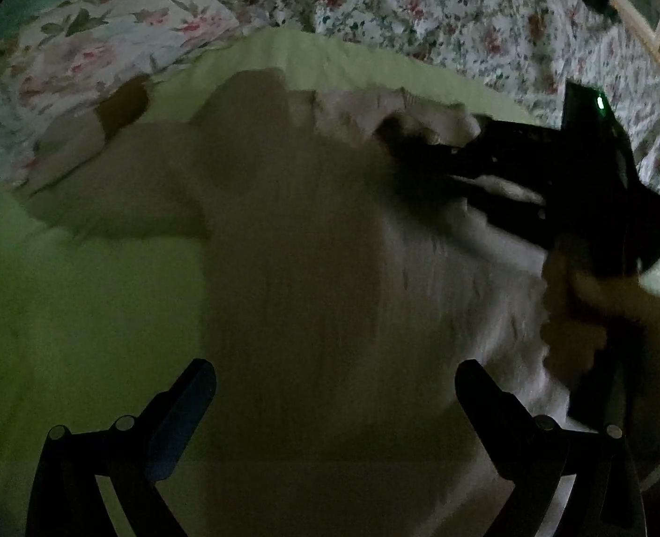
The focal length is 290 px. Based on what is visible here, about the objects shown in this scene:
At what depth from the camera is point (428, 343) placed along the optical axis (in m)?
0.185

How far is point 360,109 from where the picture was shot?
29.0 cm

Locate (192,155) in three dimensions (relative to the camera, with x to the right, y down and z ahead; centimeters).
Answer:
(-11.2, -9.2, 20.4)

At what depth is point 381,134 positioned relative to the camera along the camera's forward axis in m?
0.277

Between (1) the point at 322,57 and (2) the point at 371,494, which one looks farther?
(1) the point at 322,57

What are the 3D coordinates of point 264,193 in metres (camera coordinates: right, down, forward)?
(-0.049, -0.056, 0.209)

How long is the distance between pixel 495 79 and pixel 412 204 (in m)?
0.403

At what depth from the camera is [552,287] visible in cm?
13.4

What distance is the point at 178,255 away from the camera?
0.169m

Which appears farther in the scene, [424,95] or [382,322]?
[424,95]

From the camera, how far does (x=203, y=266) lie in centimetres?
17.0

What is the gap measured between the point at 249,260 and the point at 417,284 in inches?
4.72

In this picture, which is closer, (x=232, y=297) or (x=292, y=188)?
(x=232, y=297)

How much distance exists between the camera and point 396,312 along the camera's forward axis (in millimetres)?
189

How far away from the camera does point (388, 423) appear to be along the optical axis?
15.1 cm

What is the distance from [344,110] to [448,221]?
0.164 meters
